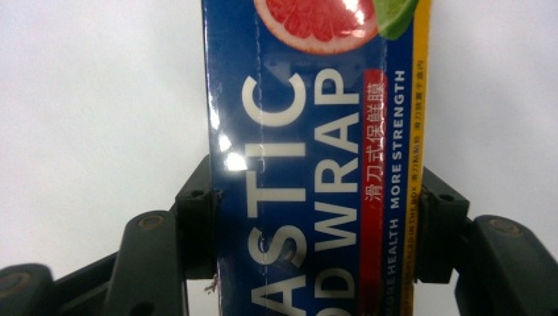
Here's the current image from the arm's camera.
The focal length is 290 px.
What distance is the box at [309, 163] from the camera at? Report lengths in m. Round it.
Answer:
Approx. 0.06 m
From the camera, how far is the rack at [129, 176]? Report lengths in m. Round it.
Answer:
Not visible
